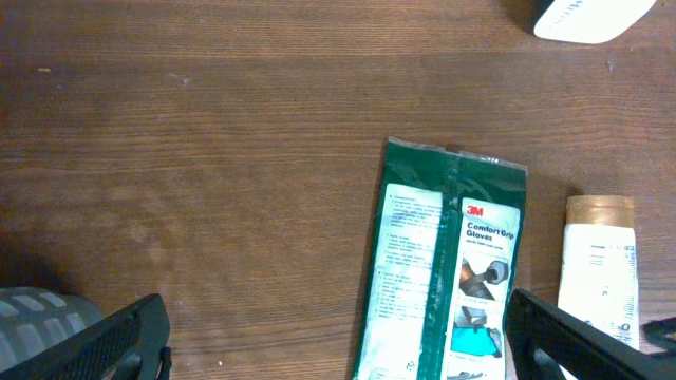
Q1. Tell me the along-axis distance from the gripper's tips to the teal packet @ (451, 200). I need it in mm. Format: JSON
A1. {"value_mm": 210}

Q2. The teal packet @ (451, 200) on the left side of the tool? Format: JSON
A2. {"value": false}

